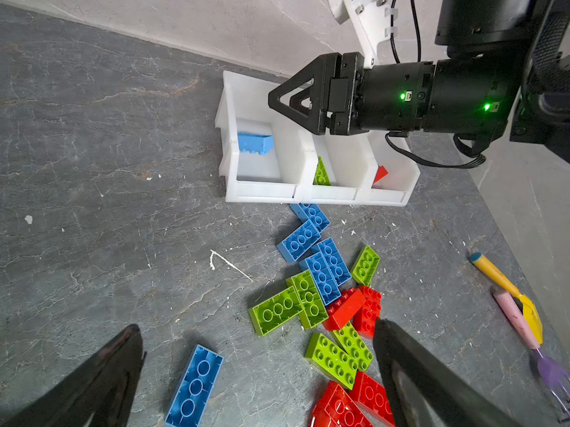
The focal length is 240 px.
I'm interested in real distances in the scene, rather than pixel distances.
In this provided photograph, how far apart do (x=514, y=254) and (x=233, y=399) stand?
2.583ft

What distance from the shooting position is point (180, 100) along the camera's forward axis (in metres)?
0.38

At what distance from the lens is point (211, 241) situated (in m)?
0.32

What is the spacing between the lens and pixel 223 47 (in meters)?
0.47

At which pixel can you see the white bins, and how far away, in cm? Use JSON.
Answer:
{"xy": [263, 190], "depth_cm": 34.0}

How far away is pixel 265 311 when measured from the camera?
30.5cm

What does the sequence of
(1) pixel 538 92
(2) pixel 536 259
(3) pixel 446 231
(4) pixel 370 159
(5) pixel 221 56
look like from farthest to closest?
(2) pixel 536 259
(3) pixel 446 231
(5) pixel 221 56
(4) pixel 370 159
(1) pixel 538 92

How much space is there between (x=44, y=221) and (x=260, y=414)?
0.32m

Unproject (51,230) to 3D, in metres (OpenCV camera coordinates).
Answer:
(-0.261, 0.018, 0.242)

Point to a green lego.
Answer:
[320, 173]

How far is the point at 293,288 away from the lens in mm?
327

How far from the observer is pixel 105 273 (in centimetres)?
25.2

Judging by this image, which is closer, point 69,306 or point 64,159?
point 69,306

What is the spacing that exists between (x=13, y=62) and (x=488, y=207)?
107.5 centimetres

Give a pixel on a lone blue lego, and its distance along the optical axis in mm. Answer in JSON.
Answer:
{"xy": [194, 386], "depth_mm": 244}

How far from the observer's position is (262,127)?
437mm

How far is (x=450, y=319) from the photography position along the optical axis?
0.47 metres

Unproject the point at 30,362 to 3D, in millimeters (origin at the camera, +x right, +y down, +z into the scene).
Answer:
(-234, 128, 202)

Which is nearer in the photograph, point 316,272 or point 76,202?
point 76,202

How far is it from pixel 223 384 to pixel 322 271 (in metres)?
0.18
